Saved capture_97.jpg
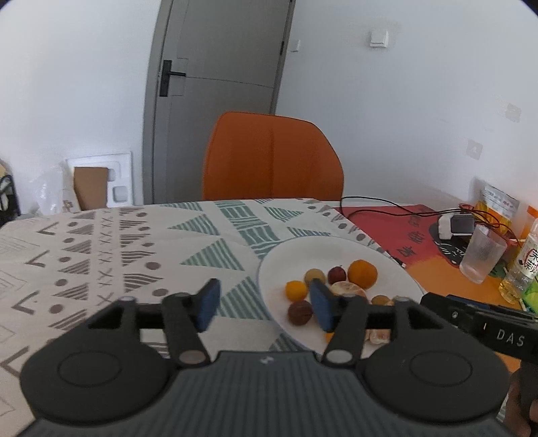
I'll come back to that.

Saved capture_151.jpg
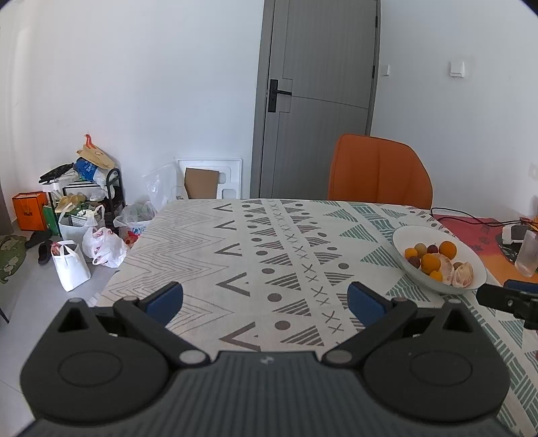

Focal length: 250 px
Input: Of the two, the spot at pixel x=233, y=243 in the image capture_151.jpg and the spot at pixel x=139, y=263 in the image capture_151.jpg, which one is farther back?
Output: The spot at pixel x=233, y=243 in the image capture_151.jpg.
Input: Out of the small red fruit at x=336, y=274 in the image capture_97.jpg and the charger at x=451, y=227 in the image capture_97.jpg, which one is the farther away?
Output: The charger.
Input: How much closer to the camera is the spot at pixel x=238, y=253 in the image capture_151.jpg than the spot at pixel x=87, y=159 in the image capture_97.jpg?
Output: 814 mm.
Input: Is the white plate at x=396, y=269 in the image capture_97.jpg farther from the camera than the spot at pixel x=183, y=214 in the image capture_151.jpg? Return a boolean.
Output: False
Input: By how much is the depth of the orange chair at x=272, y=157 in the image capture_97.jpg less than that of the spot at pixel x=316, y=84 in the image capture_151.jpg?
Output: 745 mm.
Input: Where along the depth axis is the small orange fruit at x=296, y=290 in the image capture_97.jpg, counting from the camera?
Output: 259 mm.
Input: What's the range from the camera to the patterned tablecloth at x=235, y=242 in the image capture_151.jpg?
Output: 418 mm.
